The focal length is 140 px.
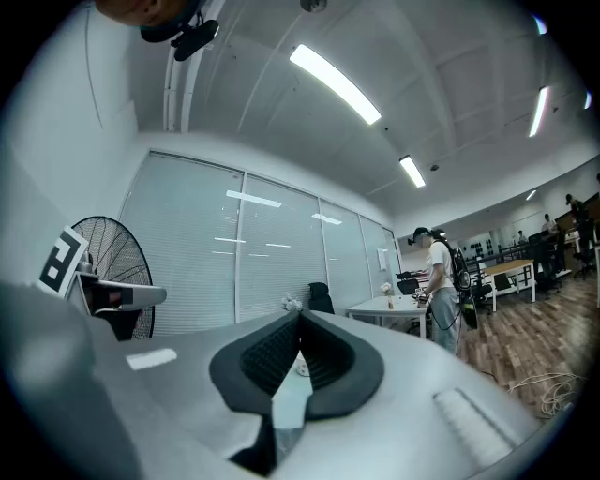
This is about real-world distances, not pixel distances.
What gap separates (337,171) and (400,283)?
2.639 metres

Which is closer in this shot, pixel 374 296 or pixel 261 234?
pixel 261 234

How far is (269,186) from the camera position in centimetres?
162.8

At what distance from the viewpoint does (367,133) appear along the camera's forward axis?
211.8 centimetres

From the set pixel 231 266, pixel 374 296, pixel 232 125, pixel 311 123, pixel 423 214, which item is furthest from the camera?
pixel 423 214

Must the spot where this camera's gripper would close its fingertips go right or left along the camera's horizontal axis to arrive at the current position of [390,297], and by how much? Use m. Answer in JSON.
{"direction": "right", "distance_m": 1.138}

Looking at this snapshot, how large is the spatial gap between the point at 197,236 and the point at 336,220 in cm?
185.6

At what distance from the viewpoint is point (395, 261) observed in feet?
10.978

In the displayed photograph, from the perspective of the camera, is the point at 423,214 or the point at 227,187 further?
the point at 423,214

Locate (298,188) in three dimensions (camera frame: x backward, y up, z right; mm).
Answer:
(-1863, 693, -4)

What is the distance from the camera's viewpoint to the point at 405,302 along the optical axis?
1.436m

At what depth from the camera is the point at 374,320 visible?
2132mm

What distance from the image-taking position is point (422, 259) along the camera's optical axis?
358.8cm

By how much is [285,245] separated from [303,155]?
1686 millimetres

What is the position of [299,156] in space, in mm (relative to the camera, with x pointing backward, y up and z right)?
(-2169, 1401, 10)

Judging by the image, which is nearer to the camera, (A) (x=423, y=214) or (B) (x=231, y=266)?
(B) (x=231, y=266)

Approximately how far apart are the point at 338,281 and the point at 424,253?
378.2 centimetres

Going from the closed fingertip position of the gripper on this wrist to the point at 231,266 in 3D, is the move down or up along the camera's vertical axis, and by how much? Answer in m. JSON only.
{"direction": "down", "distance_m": 0.181}

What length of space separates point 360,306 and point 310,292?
921 millimetres

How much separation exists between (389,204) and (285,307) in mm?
4627

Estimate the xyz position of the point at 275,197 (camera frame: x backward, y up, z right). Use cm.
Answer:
(-162.9, 50.5, -28.1)

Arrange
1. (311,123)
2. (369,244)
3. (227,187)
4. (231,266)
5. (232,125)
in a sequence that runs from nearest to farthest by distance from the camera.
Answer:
(231,266) < (227,187) < (232,125) < (311,123) < (369,244)

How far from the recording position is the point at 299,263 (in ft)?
5.109

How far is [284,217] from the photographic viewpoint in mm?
1616

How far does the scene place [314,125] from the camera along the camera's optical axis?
6.601 feet

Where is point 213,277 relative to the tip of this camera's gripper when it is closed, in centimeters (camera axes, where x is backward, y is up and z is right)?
(-93.9, -26.1, -69.7)

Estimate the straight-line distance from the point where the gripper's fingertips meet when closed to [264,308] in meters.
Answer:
1.274
